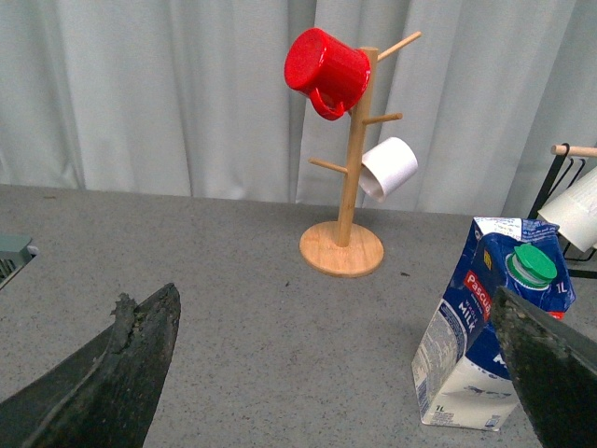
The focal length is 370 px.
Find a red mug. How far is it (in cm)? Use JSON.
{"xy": [326, 63], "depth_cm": 37.4}
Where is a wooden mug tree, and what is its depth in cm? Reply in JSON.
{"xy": [350, 168], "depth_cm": 49.9}
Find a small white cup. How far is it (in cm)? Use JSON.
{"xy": [391, 168], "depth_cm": 50.1}
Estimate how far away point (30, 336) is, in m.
0.423
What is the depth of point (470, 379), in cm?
30.2
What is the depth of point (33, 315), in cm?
44.7
